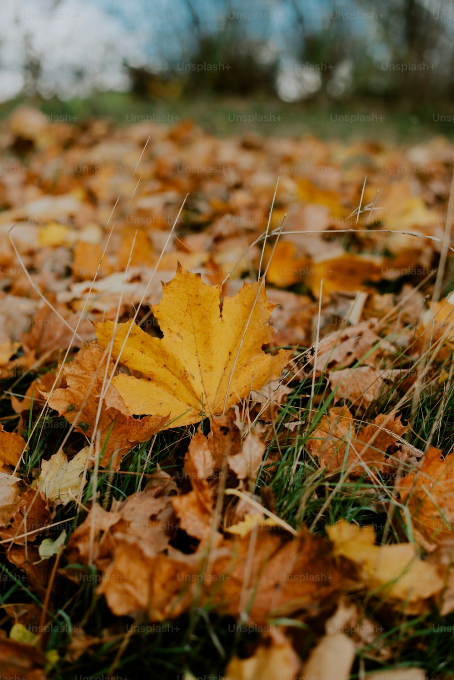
[request] In this picture, how far from the camera is the pale yellow leaf at (63, 476)?
[reply] 46.1 centimeters
